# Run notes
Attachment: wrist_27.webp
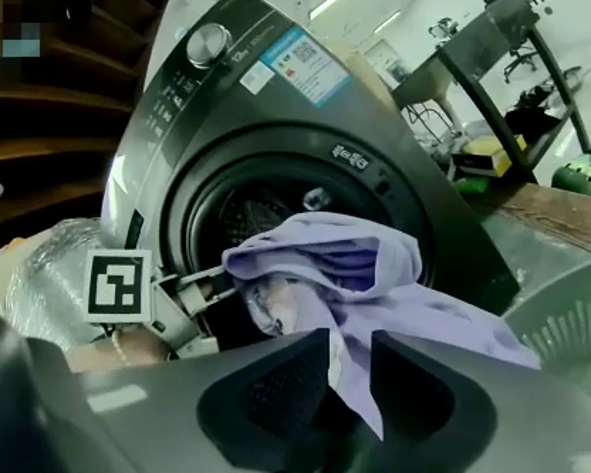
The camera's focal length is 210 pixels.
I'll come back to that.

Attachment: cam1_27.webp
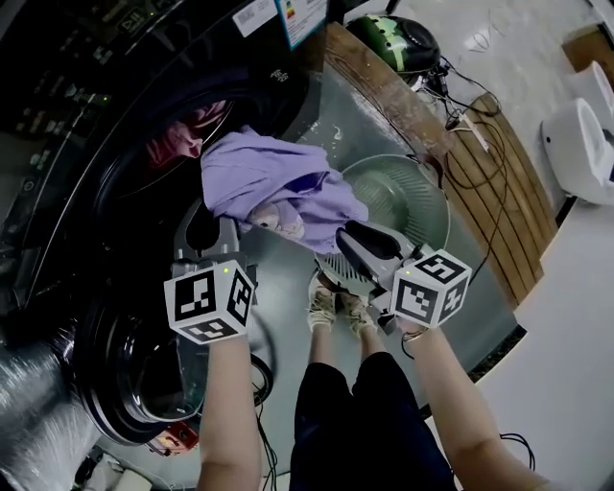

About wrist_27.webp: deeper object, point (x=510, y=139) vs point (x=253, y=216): Point (x=253, y=216)
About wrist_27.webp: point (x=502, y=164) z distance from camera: 49.3 cm
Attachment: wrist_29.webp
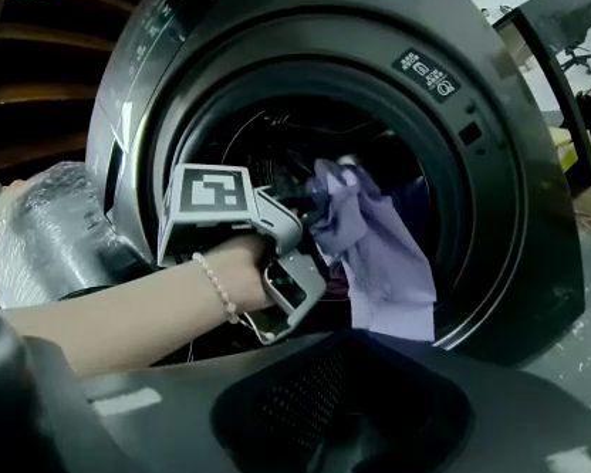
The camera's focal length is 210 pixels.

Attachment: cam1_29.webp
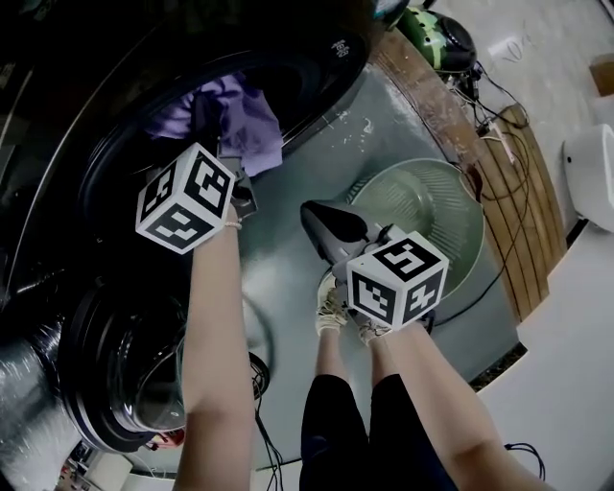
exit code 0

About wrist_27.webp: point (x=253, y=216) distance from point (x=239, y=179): 51.9 cm
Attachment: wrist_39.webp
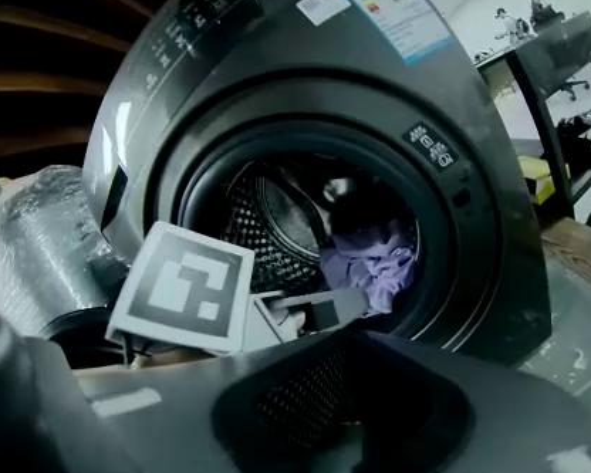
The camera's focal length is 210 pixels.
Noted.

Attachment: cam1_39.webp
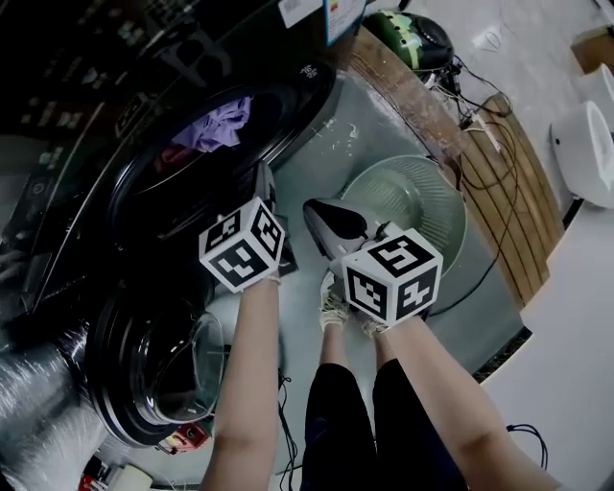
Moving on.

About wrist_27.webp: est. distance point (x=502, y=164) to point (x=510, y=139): 11.1 cm
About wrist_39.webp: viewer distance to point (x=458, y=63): 11.9 cm
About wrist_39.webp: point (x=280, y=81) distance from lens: 16.9 cm
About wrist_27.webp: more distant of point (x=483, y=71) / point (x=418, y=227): Point (x=483, y=71)
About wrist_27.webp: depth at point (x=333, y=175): 28.7 cm
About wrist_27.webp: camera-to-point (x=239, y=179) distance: 31.5 cm
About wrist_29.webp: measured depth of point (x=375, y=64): 13.6 cm
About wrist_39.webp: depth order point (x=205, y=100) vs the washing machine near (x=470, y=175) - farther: Point (x=205, y=100)
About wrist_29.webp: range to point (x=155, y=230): 30.2 cm
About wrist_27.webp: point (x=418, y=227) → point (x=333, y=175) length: 15.3 cm
